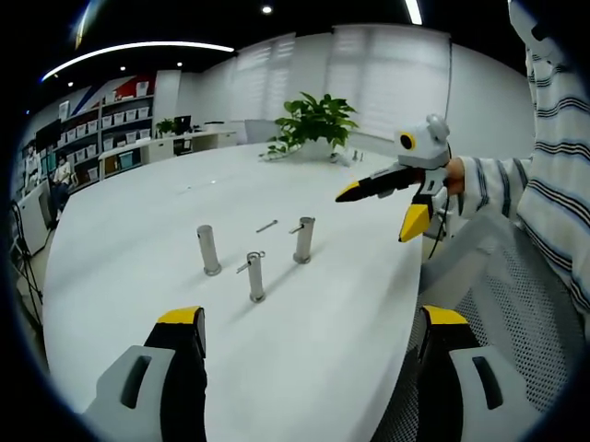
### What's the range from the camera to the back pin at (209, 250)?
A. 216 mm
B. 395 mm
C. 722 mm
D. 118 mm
A

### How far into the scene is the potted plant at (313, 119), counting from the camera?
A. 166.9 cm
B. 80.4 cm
B

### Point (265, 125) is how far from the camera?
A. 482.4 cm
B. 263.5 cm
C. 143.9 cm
C

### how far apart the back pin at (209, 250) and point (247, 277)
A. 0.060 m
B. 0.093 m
A

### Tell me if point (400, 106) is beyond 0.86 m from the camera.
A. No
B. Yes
B

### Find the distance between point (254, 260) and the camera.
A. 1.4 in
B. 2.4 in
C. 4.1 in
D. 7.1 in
D

